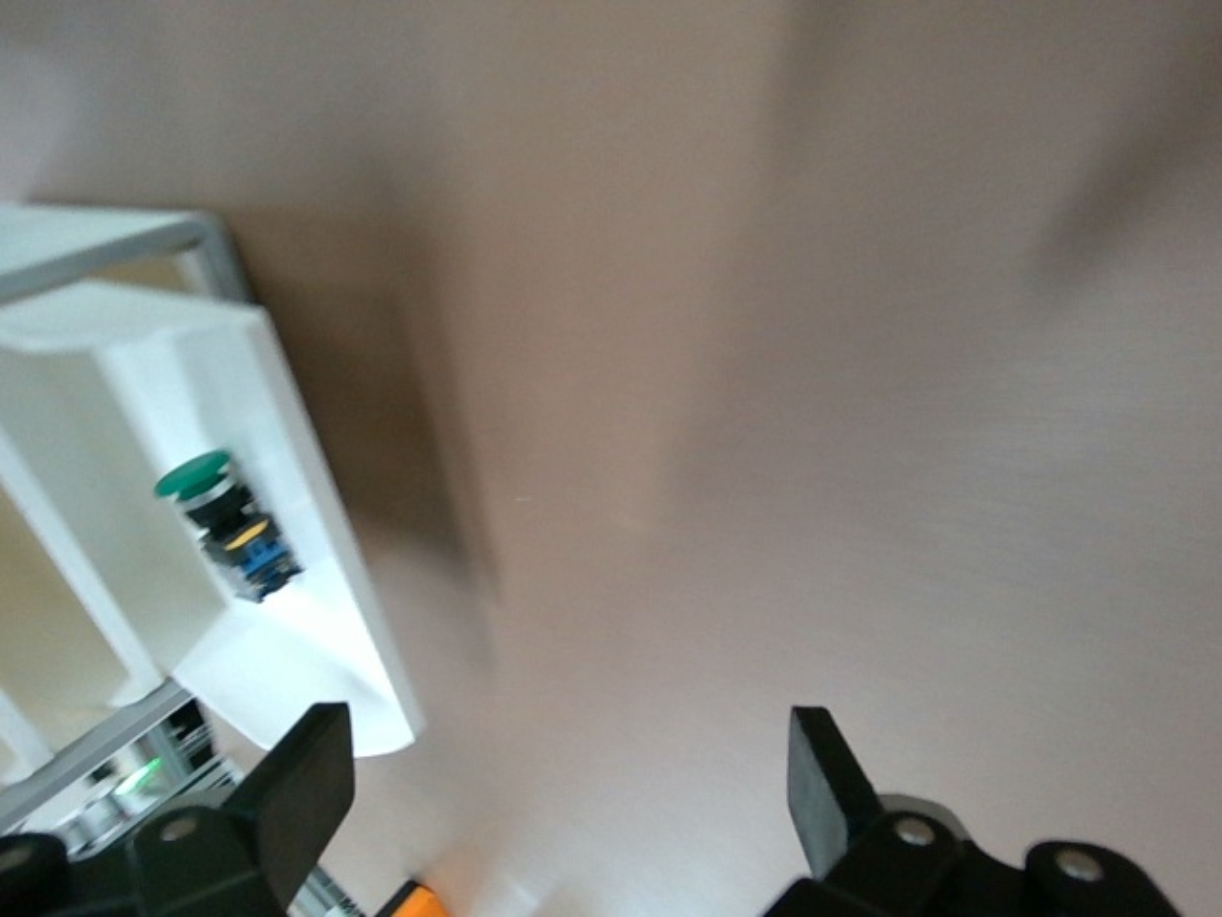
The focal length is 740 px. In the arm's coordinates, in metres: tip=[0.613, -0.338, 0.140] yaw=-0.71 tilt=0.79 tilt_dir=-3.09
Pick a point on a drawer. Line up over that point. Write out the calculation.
Drawer: at (289, 438)
Going straight down, the gripper lands at: (828, 448)
Gap right in the image ≈ -0.222 m
Gap up in the image ≈ -0.034 m
Image right, in the arm's axes = (cos(yaw), sin(yaw)) = (cos(-0.71), sin(-0.71)) = (0.758, -0.652)
Image up, in the arm's axes = (-sin(yaw), cos(yaw)) = (0.652, 0.758)
Move = gap right · image right + gap up · image up = -0.222 · (0.758, -0.652) + (-0.034) · (0.652, 0.758) = (-0.190, 0.119) m
New position = tip + move = (0.613, -0.338) + (-0.190, 0.119) = (0.423, -0.219) m
Length of the move = √((-0.190)² + 0.119²) = 0.224 m
Already lined up (within 0.02 m)? 0.224 ≥ 0.02, so no
